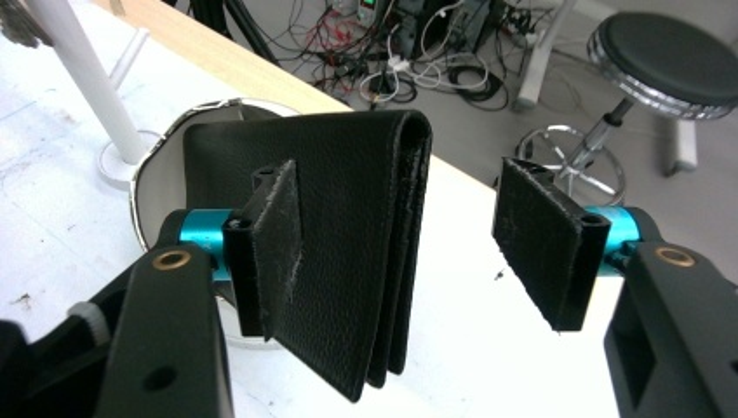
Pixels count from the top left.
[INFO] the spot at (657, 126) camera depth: 152 cm
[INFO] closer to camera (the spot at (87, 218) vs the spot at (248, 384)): the spot at (248, 384)
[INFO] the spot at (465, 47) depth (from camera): 154 cm
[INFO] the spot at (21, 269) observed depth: 27 cm
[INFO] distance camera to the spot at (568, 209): 8 cm
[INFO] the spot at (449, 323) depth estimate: 29 cm
